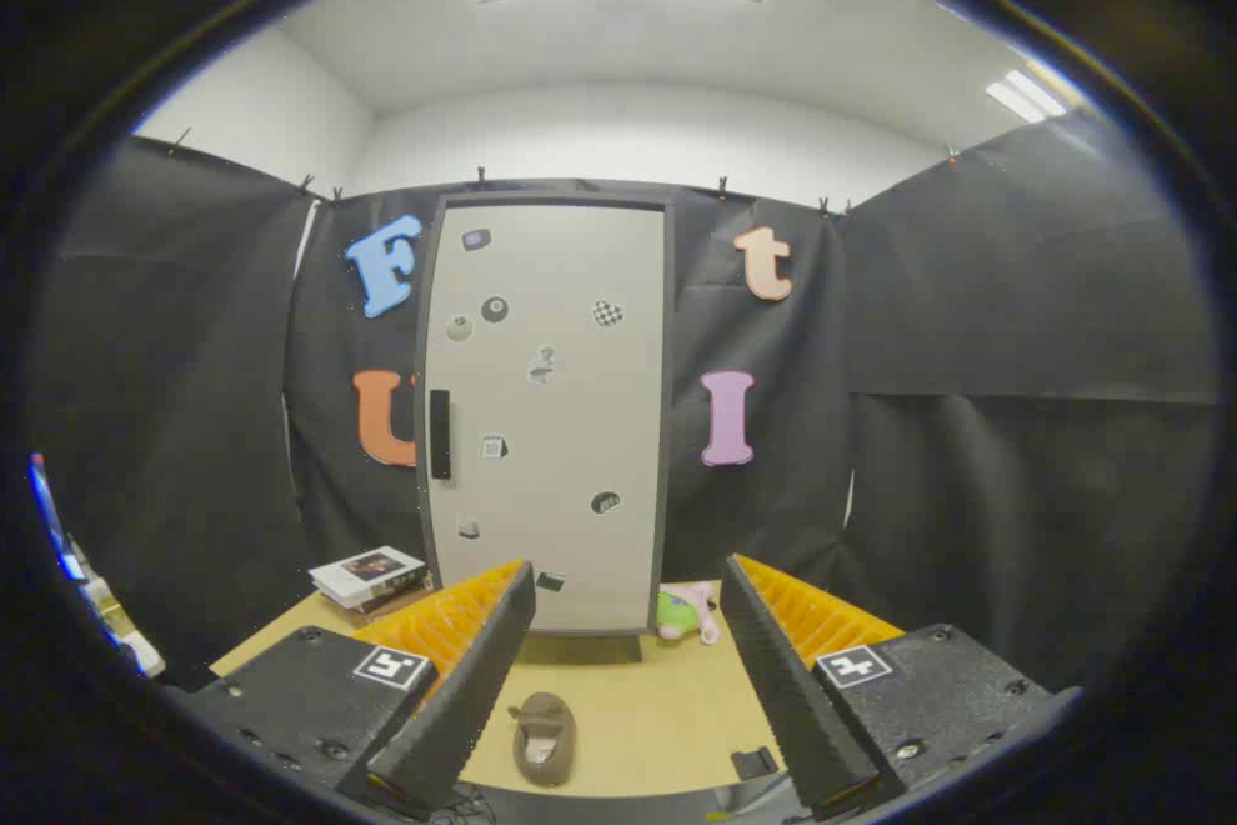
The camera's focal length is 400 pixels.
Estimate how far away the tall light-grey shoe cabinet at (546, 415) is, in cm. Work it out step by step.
Actual size ≈ 36.6 cm
Edges: (423, 411), (661, 420)
Apparent size = sqrt((661 - 423)^2 + (420 - 411)^2) = 238 px
Distance from the camera = focal length * actual size / apparent size = 400 * 36.6 / 238 = 61.5 cm
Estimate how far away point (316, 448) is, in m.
0.971
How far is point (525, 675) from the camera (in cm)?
59.4
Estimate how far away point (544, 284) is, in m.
0.582
